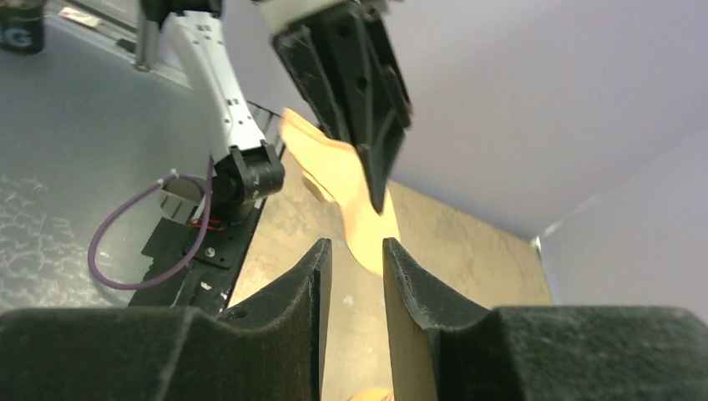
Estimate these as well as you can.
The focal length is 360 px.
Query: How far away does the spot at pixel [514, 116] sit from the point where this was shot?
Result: Somewhere near 74.8 centimetres.
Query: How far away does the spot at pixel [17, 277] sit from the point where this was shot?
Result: Somewhere near 40.6 centimetres.
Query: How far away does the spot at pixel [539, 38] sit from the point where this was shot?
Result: Somewhere near 63.6 centimetres.
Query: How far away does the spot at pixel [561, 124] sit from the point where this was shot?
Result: Somewhere near 75.2 centimetres.
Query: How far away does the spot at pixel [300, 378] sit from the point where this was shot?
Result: Somewhere near 7.2 centimetres.
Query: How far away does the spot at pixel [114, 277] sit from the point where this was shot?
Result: Somewhere near 45.2 centimetres.
